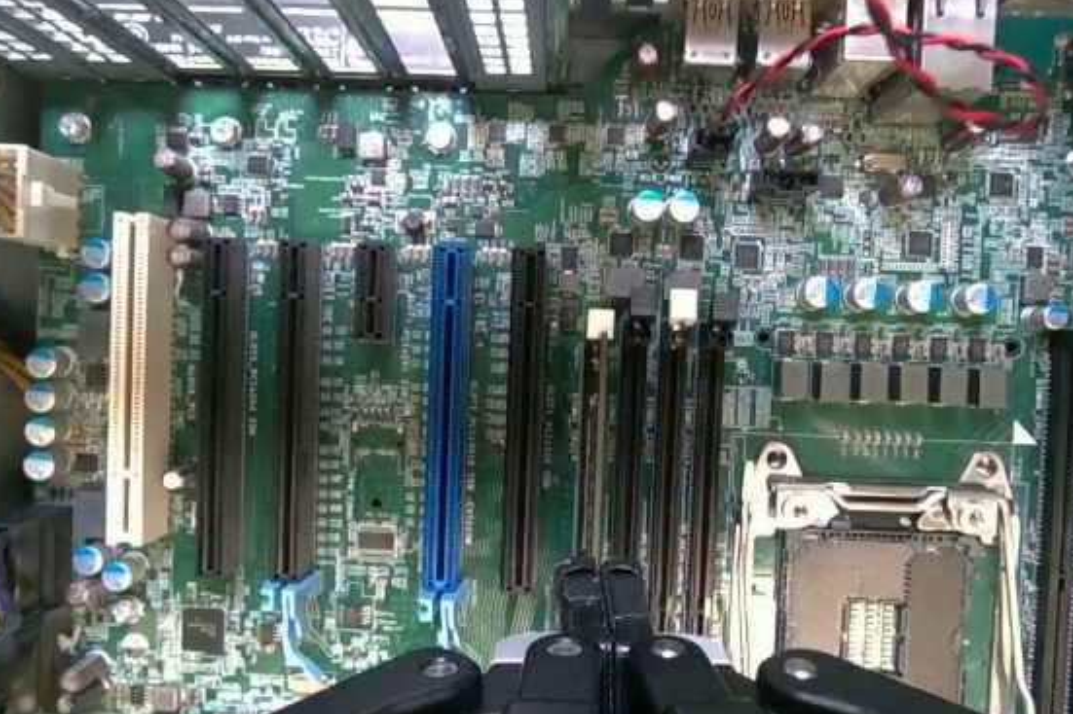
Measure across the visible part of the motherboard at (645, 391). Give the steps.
Real size ≈ 27.2 cm
Opposite edges: (29, 430), (1047, 367)
Apparent size = √((1047 - 29)² + (430 - 367)²) = 1020 px
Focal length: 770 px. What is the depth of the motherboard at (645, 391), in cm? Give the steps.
Distance from the camera = focal length × real size / apparent size = 770 × 27.2 / 1020 = 20.5 cm
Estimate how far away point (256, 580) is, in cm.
21.1
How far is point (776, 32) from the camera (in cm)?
18.7
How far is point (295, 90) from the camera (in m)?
0.21
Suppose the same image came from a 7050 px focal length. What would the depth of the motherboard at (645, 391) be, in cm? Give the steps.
Distance from the camera = focal length × real size / apparent size = 7050 × 27.2 / 1020 = 188.0 cm
